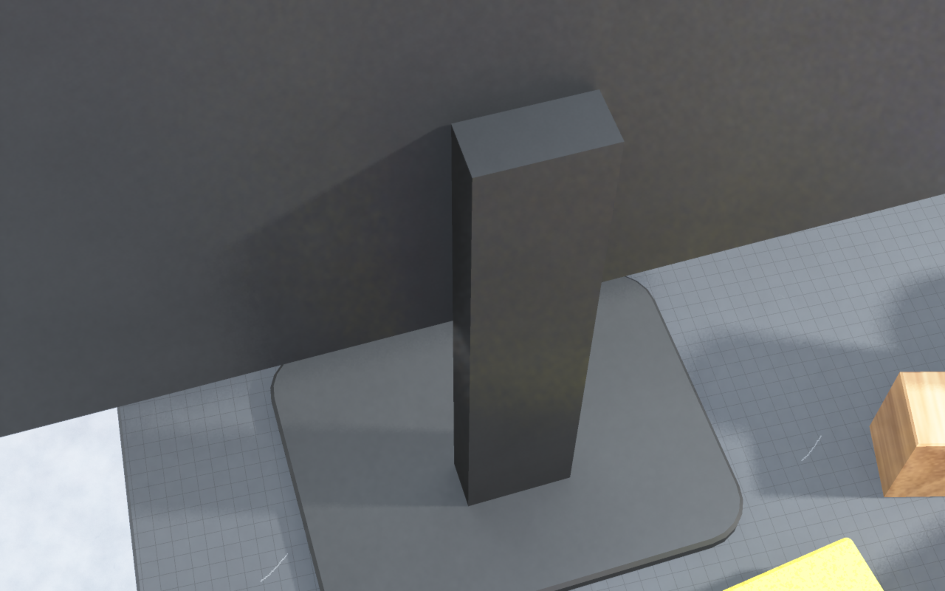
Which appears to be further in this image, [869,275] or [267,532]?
[869,275]

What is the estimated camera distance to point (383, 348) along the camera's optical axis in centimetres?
72.8

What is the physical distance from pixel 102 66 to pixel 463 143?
0.125 metres

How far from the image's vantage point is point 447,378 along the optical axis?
0.718 meters

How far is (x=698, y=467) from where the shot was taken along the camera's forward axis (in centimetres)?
69.0

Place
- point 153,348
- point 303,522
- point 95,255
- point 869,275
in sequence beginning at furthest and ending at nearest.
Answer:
point 869,275 → point 303,522 → point 153,348 → point 95,255

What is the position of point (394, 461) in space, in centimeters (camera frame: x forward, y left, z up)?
(69.1, 4.0, -8.6)

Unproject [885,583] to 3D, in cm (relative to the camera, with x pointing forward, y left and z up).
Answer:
(66.7, -20.7, -14.4)

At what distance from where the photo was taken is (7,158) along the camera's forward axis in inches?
16.33

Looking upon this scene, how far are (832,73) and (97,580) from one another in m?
1.131

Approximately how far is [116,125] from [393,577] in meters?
0.315

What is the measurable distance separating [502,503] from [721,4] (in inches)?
12.21

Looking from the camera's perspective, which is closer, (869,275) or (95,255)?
(95,255)

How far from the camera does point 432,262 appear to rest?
1.752 feet

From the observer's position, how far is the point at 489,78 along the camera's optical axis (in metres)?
0.453

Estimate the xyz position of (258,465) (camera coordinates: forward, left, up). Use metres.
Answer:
(0.700, 0.112, -0.089)

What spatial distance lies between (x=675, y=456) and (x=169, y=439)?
26.8cm

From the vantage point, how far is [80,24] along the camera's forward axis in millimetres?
380

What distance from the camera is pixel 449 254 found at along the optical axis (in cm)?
53.3

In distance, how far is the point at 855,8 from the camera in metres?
0.482

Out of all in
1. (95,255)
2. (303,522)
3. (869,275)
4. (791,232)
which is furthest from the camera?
(869,275)

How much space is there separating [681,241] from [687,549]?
175 mm

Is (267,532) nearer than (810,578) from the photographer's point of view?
No
